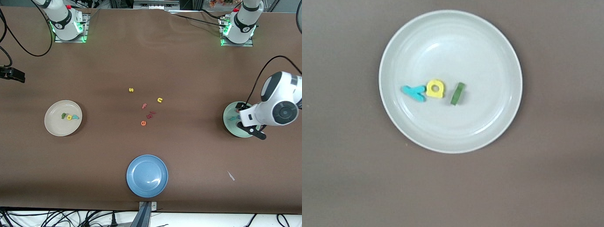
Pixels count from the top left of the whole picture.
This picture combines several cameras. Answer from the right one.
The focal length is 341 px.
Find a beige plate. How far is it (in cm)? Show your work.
Position in the image: (485, 46)
Edges: (378, 81), (522, 81)
Apparent size = 522 − 378 = 144 px
Actual size ≈ 19.9 cm
Depth = focal length × actual size / apparent size = 341 × 19.9 / 144 = 47.1 cm
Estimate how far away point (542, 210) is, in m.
0.569
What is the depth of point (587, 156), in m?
0.543
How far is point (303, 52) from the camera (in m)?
0.473
